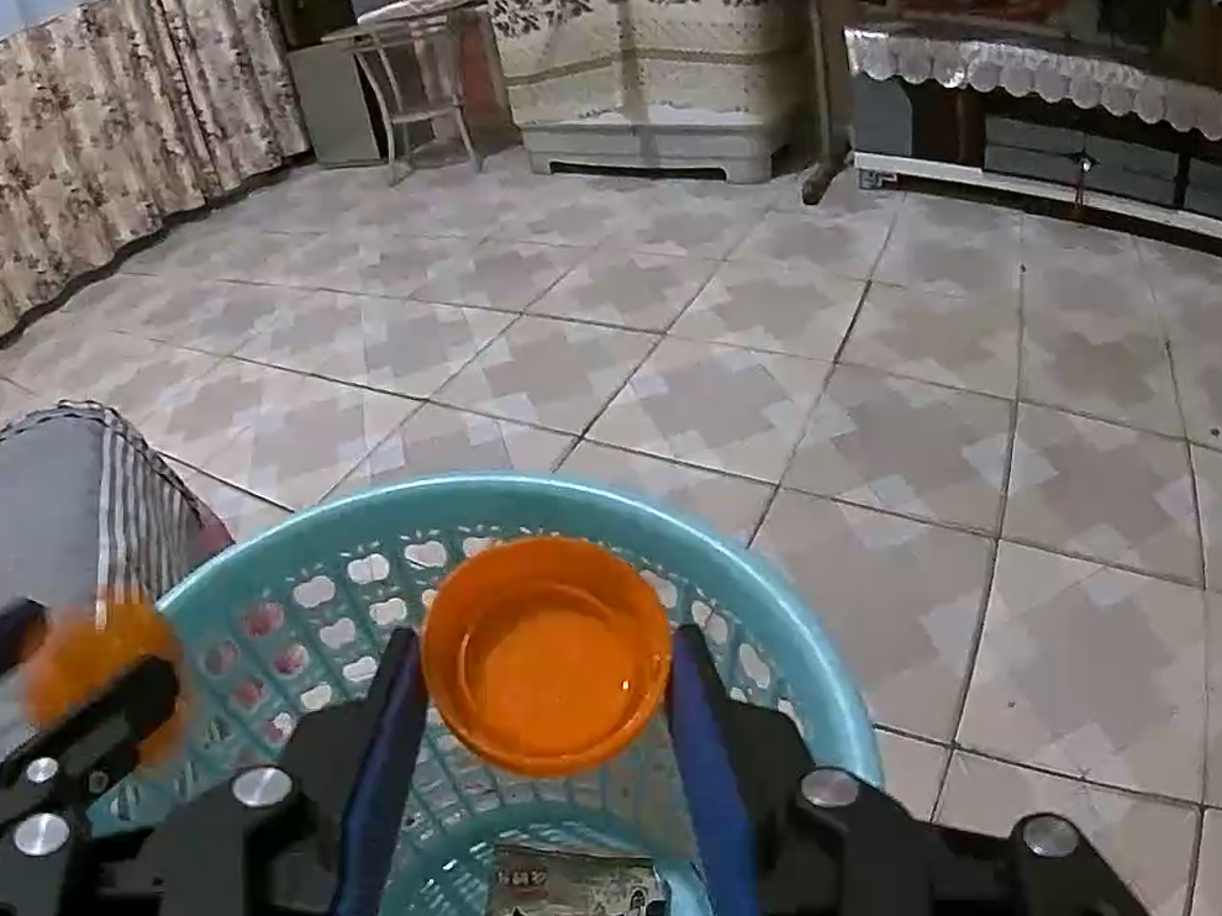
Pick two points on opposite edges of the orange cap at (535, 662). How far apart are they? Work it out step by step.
True size ≈ 4.0 cm
Edge pixels: (458, 740), (632, 566)
Size in pixels = sqrt((632 - 458)^2 + (740 - 566)^2) = 246 px
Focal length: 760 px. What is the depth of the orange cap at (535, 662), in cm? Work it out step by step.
Distance from the camera = focal length * true size / size in pixels = 760 * 4.0 / 246 = 12.4 cm
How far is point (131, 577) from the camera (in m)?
0.339
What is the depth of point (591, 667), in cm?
12.1
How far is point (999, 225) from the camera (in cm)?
144.2
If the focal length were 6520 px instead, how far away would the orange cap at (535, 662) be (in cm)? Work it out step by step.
Distance from the camera = focal length * true size / size in pixels = 6520 * 4.0 / 246 = 106.0 cm
